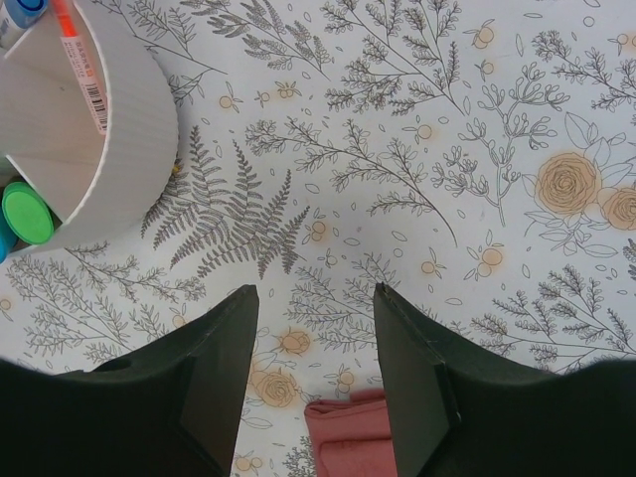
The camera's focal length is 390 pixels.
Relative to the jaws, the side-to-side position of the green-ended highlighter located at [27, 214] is 12.5 cm to the left.
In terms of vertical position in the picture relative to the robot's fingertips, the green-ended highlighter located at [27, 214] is further up.
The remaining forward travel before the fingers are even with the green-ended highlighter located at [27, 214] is 3.5 cm.
